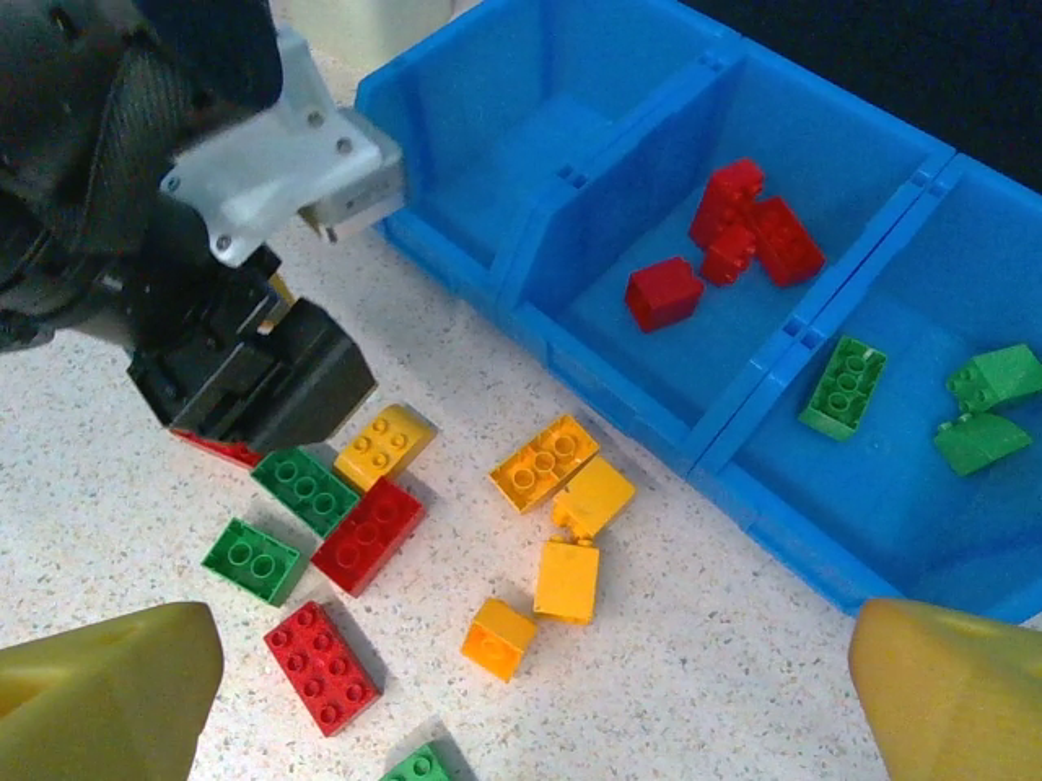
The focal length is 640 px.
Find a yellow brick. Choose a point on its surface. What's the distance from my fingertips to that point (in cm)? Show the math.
Where the fingertips would meet: at (532, 633), depth ≈ 9.3 cm
Yellow brick: at (500, 635), depth ≈ 33.0 cm
Ahead = object depth − fingertip depth = 33.0 − 9.3 = 23.7 cm
Right of the fingertips ≈ -1.3 cm
Down from the fingertips ≈ 8.9 cm
Distance = √(ahead² + right² + down²) = √(23.7² + (-1.3)² + 8.9²) = 25.3 cm
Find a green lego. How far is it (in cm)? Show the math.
Pixel: (837, 405)
Edges: (821, 377), (869, 401)
Size in the image = √((869 − 821)² + (401 − 377)²) = 54 px
Real size ≈ 3.2 cm
Distance from the camera = focal length × real size / size in the image = 640 × 3.2 / 54 = 37.9 cm
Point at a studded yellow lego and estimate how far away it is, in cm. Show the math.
Pixel: (541, 467)
Edges: (504, 496), (584, 432)
Size in the image = √((584 − 504)² + (496 − 432)²) = 102 px
Real size ≈ 6.4 cm
Distance from the camera = focal length × real size / size in the image = 640 × 6.4 / 102 = 40.2 cm
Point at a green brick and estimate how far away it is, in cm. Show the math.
Pixel: (298, 480)
Edges: (287, 508), (323, 466)
Size in the image = √((323 − 287)² + (508 − 466)²) = 55 px
Real size ≈ 3.2 cm
Distance from the camera = focal length × real size / size in the image = 640 × 3.2 / 55 = 37.2 cm
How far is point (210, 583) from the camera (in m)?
0.374
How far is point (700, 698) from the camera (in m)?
0.347
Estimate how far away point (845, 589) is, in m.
0.328
